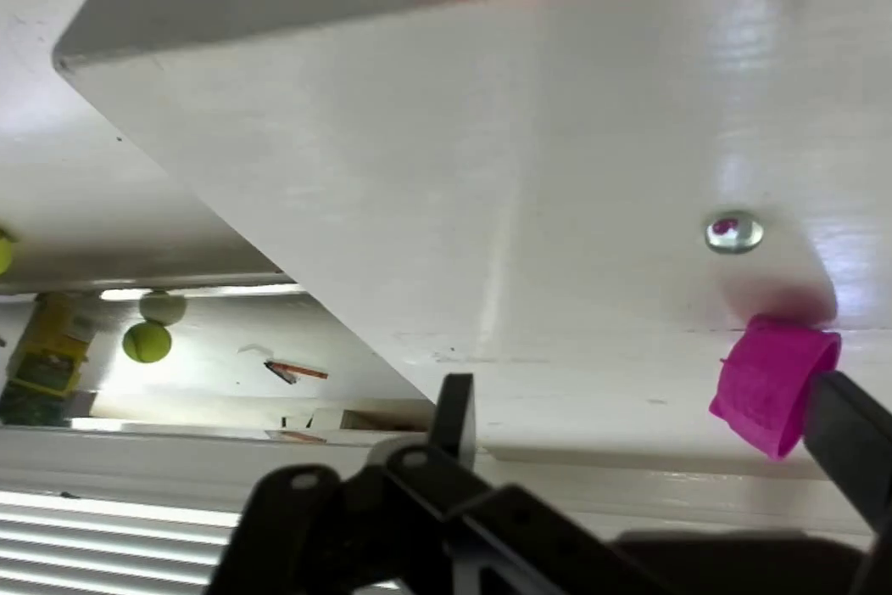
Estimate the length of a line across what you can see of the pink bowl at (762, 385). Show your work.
Real span: about 5.3 cm
Edge pixels: (742, 438), (799, 324)
Apparent span = sqrt((799 - 742)^2 + (438 - 324)^2) = 127 px
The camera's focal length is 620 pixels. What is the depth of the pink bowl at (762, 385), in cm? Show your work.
Depth = focal length * real span / apparent span = 620 * 5.3 / 127 = 25.9 cm
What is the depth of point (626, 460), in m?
0.502
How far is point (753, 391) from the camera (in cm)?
25.2
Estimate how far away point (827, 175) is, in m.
0.183
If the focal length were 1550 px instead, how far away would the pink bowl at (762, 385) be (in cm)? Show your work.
Depth = focal length * real span / apparent span = 1550 * 5.3 / 127 = 64.7 cm
